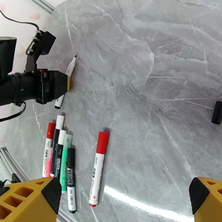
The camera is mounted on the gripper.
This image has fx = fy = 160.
Say the depth of the black cap located at (218, 112). Measure in centimeters. Roughly is fine.

19

Where is the black cap located at (218, 112) left-right relative to the gripper fingers, and how far (centimeters)? Roughly is fine.

right 13

